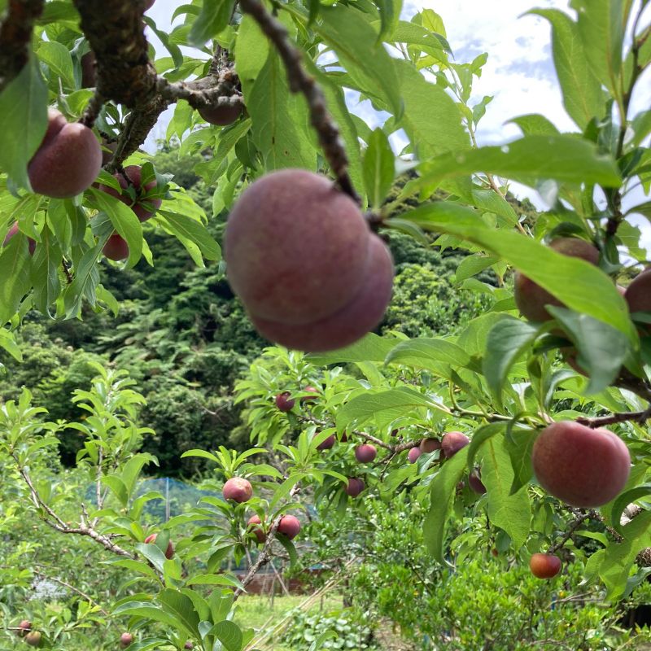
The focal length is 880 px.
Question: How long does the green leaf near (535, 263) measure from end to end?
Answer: ~93 millimeters

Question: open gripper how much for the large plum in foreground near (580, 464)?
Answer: ~51 millimeters

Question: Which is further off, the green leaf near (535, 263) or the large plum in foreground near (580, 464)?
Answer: the large plum in foreground

